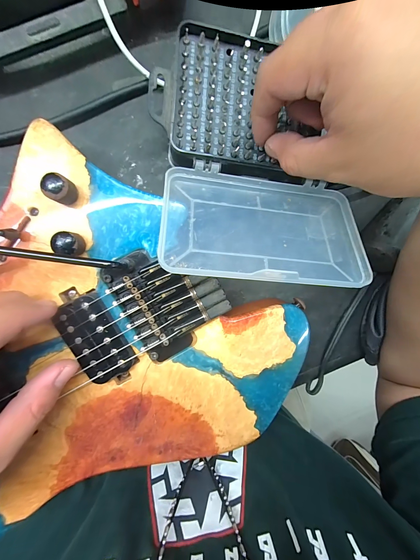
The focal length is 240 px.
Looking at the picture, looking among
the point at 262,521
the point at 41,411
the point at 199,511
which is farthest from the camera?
the point at 199,511

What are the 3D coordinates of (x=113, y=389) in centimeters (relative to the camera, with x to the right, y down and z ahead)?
(-7.8, 8.9, 19.2)

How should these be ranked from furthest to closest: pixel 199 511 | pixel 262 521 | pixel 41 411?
pixel 199 511 → pixel 262 521 → pixel 41 411

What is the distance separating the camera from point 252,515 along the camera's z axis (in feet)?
0.577

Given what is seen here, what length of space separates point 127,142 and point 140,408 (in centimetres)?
23.5

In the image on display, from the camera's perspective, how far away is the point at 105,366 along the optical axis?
18.2 cm

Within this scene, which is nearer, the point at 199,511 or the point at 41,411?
the point at 41,411

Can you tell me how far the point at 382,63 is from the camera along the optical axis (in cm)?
9.4

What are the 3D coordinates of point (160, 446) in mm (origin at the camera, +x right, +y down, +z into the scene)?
(-42, 142, 201)

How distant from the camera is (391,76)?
9.5 cm

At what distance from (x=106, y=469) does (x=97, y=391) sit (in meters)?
0.069

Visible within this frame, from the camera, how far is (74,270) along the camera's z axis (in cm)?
17.8

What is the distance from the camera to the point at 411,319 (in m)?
0.194

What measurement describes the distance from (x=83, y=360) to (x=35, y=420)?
0.043 m

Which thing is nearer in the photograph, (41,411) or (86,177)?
(41,411)

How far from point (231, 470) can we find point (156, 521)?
71 mm

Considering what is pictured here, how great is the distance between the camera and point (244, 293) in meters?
0.242

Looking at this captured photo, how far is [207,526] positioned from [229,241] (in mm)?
218

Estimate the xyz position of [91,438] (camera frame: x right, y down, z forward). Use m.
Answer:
(-0.097, 0.130, 0.193)

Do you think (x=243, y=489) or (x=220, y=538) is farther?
(x=243, y=489)

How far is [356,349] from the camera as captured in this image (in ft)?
0.857

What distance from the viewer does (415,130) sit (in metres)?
0.103
